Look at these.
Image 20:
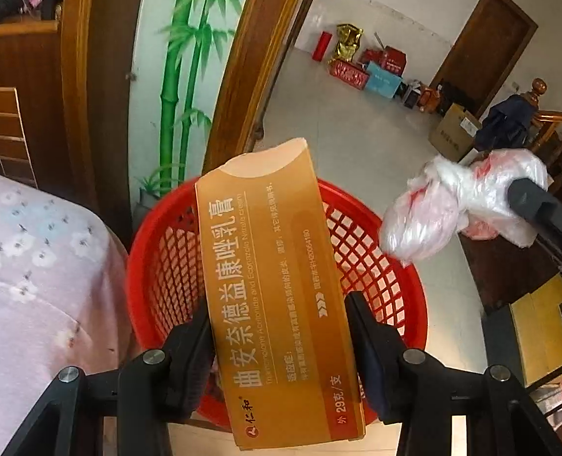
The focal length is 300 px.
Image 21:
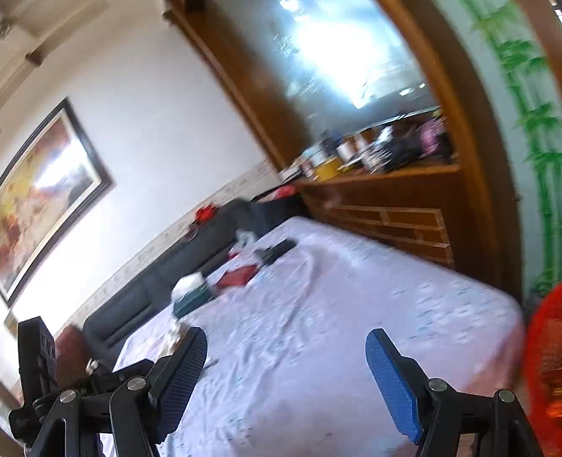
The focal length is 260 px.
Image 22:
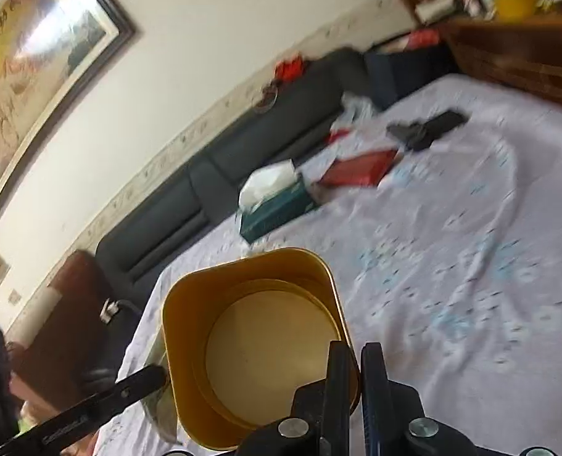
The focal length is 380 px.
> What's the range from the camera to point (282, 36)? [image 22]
roughly 166.3 centimetres
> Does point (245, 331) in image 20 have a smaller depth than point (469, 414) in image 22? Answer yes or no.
yes
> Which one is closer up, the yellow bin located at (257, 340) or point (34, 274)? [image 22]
the yellow bin located at (257, 340)
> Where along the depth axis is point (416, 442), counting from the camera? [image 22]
roughly 6.8 centimetres
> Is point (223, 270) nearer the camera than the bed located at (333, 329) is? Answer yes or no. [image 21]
no
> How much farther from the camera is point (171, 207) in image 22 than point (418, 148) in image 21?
130.3 centimetres
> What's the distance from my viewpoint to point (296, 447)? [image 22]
roughly 7.2 centimetres
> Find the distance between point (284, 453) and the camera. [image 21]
roughly 21.2 centimetres
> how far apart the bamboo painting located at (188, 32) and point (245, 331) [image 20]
roughly 46.6 centimetres
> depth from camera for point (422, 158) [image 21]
roughly 52.8 centimetres
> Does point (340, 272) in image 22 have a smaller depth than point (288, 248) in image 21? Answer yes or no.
yes
